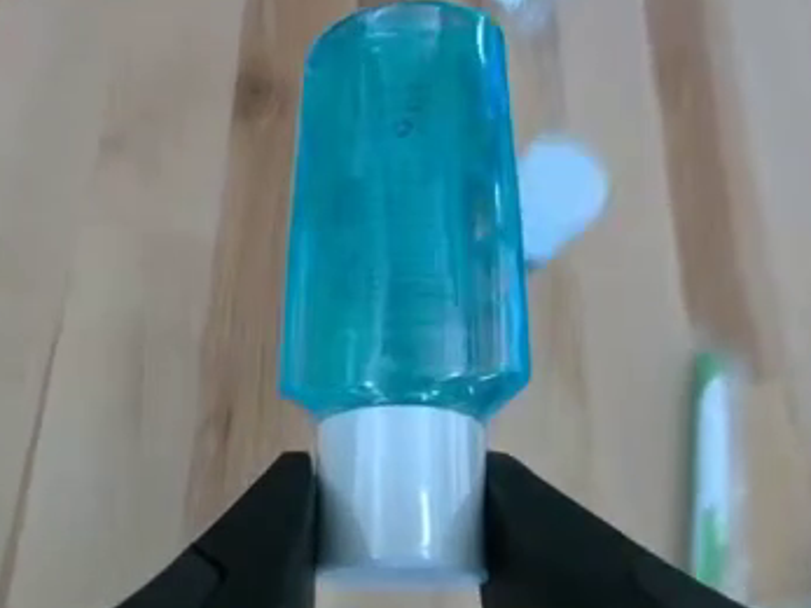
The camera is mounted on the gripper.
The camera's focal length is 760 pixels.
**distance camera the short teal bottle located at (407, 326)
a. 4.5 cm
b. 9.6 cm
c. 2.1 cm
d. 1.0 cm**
b.

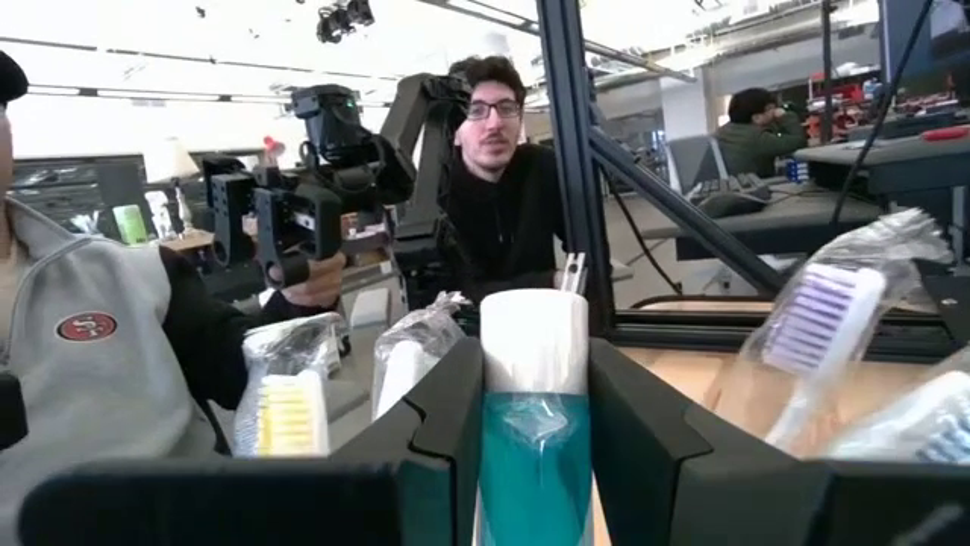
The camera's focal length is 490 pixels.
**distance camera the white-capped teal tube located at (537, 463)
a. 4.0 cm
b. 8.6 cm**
b.

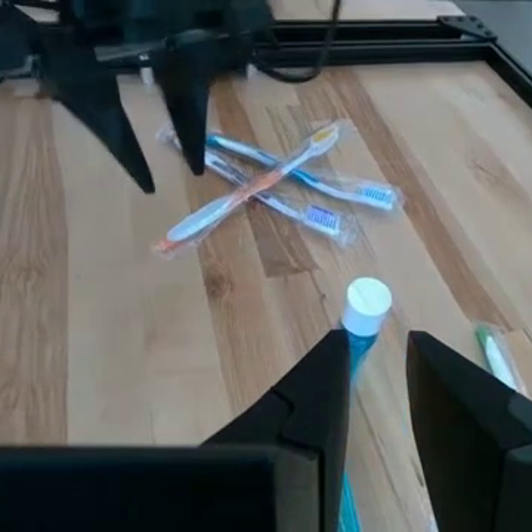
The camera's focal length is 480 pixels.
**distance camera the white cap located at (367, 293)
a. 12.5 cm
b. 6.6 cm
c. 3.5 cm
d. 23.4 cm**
d.

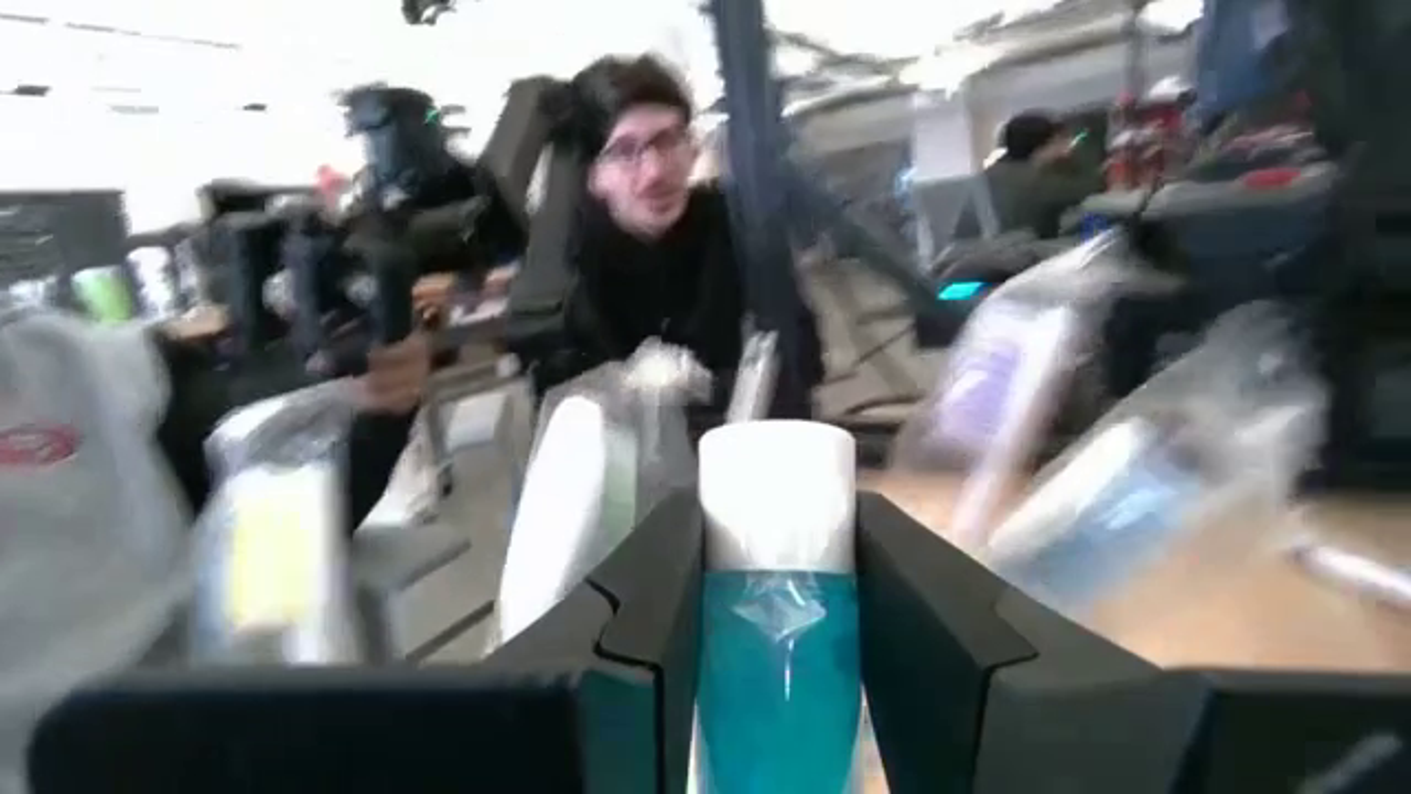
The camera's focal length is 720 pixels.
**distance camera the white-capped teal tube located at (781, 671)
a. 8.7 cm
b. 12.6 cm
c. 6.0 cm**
a.

